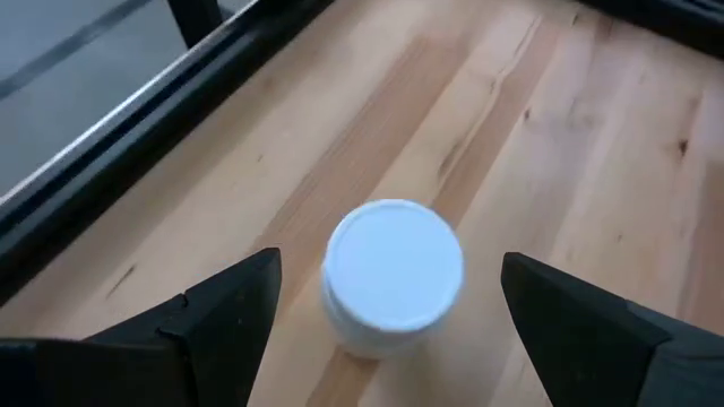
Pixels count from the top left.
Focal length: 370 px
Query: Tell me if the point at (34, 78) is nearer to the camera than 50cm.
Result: no
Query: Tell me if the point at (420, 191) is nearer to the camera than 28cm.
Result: yes
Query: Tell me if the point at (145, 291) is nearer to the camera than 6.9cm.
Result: no
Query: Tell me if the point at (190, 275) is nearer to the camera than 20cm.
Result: yes
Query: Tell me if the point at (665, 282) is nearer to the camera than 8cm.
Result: no
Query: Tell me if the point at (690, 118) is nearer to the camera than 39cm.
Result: yes
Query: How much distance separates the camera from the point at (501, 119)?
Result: around 20.9cm
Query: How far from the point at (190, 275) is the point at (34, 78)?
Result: around 162.6cm
